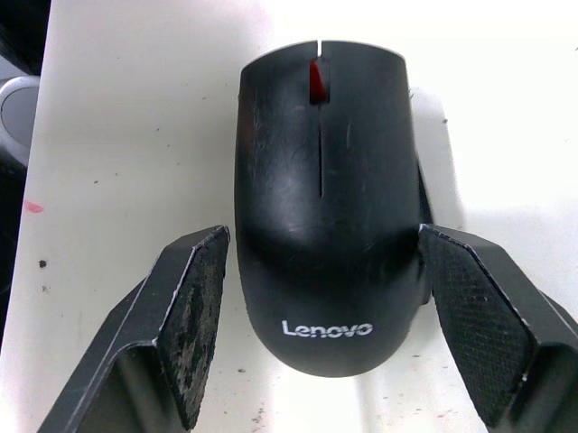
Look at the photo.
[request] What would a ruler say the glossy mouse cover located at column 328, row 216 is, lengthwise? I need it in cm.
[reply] Approximately 10.0 centimetres.
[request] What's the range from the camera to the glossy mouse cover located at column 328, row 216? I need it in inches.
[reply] 3.9 inches.
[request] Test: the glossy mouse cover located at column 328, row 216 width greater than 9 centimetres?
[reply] no
